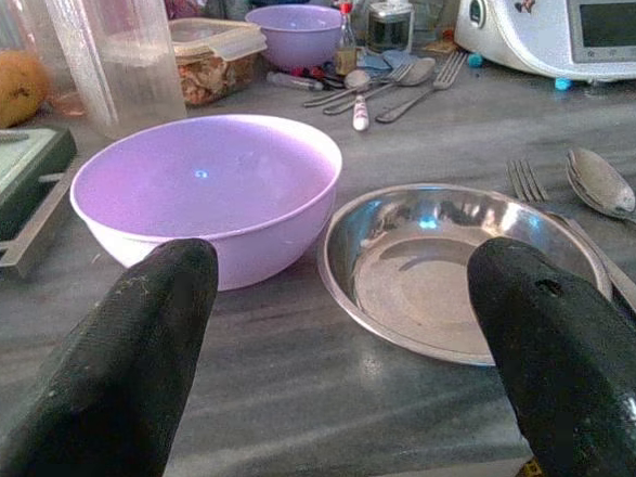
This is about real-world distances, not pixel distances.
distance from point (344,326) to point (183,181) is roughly 14.0 centimeters
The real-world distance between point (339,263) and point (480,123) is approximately 28.1 centimeters.
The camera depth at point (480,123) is 42.9 centimeters.
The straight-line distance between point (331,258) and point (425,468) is 10.3 centimeters.
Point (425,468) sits 17.1 centimeters from the camera.
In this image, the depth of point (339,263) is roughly 22.8 centimeters.
